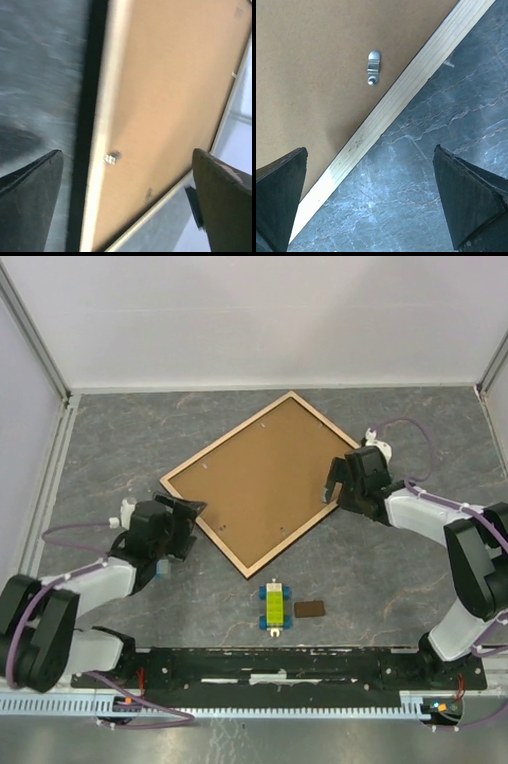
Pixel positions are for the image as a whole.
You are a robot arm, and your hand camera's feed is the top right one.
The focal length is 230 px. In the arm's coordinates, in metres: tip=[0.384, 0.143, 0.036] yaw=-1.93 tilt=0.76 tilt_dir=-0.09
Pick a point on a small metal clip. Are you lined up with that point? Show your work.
Small metal clip: at (375, 68)
Spot straight below the gripper: (378, 143)
Gap right in the image ≈ 0.000 m
Gap up in the image ≈ 0.055 m
Image right, in the arm's axes = (cos(yaw), sin(yaw)) = (cos(-1.93), sin(-1.93)) = (-0.352, -0.936)
Image up, in the arm's axes = (-sin(yaw), cos(yaw)) = (0.936, -0.352)
Move = gap right × image right + gap up × image up = 0.000 × (-0.352, -0.936) + 0.055 × (0.936, -0.352) = (0.051, -0.019) m
Goal = tip + move = (0.384, 0.143) + (0.051, -0.019) = (0.435, 0.124) m
Length of the move = √(0.051² + (-0.019)²) = 0.054 m
Lined up (within 0.02 m)? 0.054 ≥ 0.02, so no
